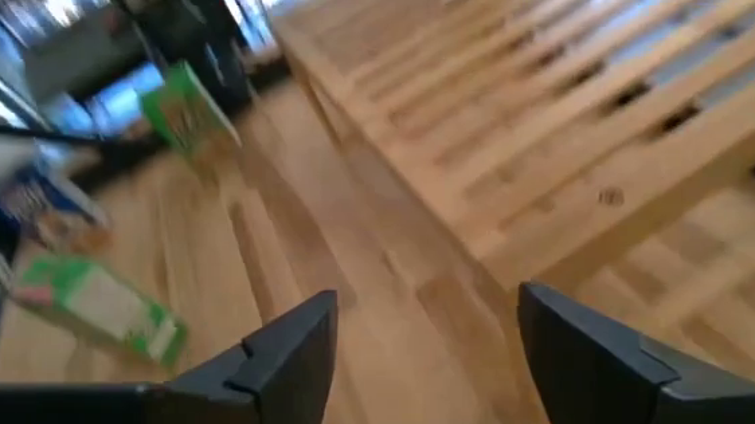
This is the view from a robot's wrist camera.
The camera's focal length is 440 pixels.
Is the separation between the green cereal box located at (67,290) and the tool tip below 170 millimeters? no
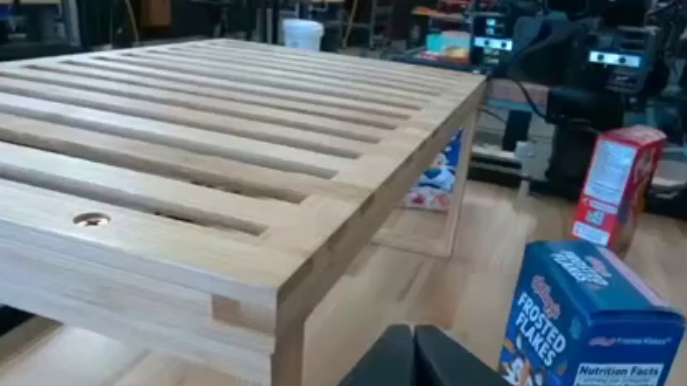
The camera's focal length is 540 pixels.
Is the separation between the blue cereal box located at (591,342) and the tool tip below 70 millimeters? no
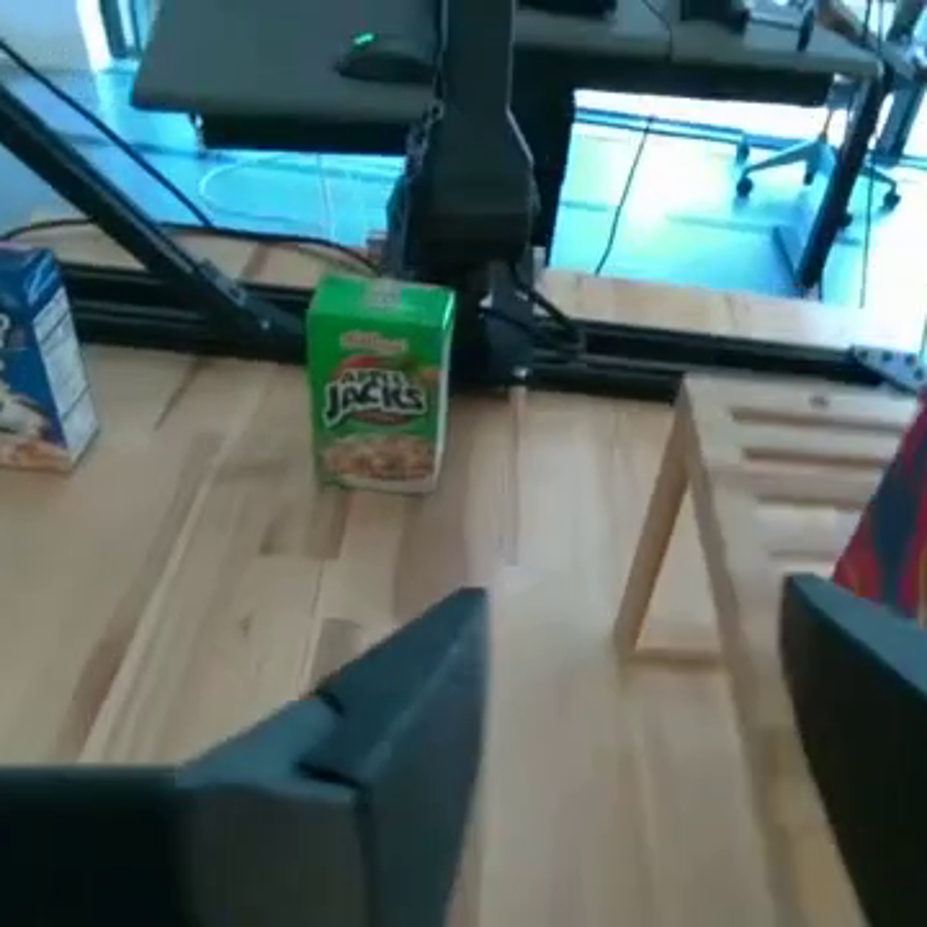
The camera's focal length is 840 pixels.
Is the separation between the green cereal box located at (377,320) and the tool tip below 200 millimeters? no
